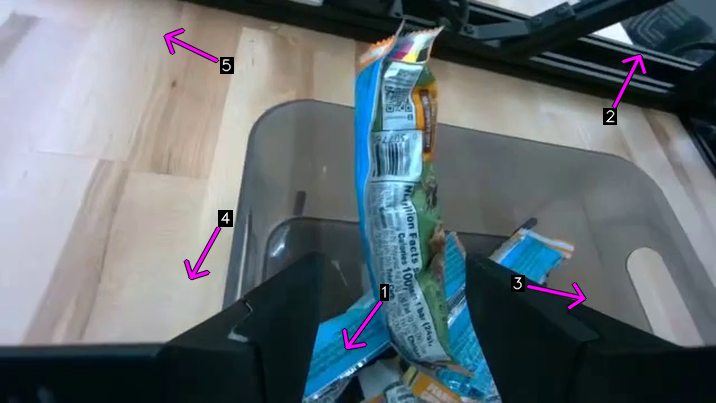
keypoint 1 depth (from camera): 148mm.
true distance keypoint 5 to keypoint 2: 461mm.
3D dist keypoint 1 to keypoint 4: 86mm.
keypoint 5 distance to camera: 245mm.
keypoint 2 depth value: 389mm.
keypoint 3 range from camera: 236mm.
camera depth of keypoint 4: 177mm.
